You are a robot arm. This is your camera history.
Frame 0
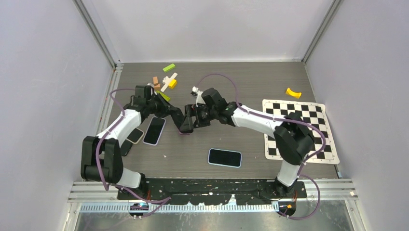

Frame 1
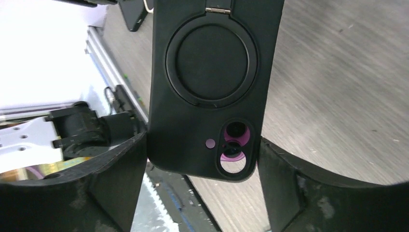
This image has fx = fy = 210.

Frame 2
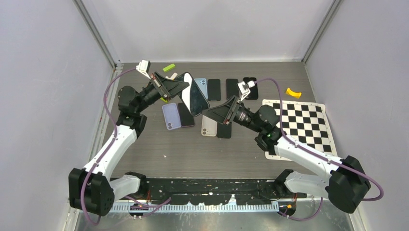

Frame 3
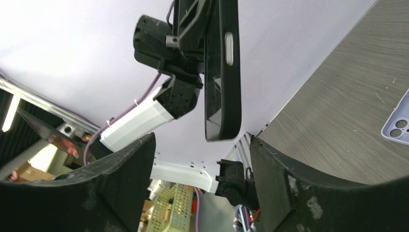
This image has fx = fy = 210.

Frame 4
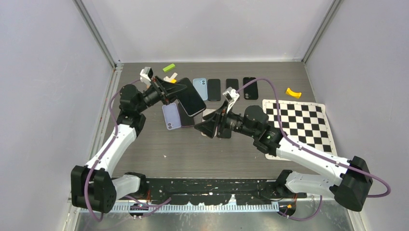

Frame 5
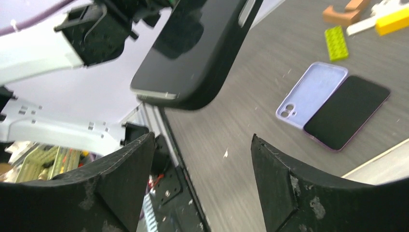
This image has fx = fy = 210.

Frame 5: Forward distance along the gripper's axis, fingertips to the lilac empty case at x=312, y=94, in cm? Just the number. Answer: 22.4
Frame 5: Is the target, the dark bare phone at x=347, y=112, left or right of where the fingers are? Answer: right
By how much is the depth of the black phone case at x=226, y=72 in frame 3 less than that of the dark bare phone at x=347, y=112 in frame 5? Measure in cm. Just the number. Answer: 24.3
